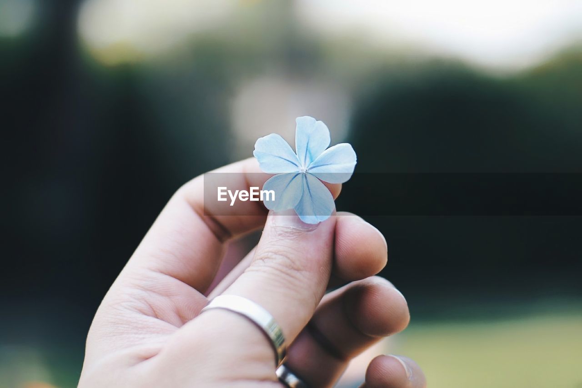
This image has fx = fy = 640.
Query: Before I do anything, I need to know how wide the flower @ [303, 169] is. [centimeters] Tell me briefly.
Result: The flower @ [303, 169] is approximately 2.8 centimeters in width.
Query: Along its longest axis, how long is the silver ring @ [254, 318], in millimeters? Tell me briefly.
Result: From one end to the other, the silver ring @ [254, 318] is roughly 20 millimeters.
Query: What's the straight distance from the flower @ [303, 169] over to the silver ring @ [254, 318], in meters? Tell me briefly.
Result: A straight line from the flower @ [303, 169] to the silver ring @ [254, 318] would be 0.042 meters long.
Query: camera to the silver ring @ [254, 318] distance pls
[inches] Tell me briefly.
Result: From where the picture was taken, the silver ring @ [254, 318] is about 6.0 inches away.
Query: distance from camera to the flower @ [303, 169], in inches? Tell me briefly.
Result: The flower @ [303, 169] appears at a camera distance of 6.7 inches.
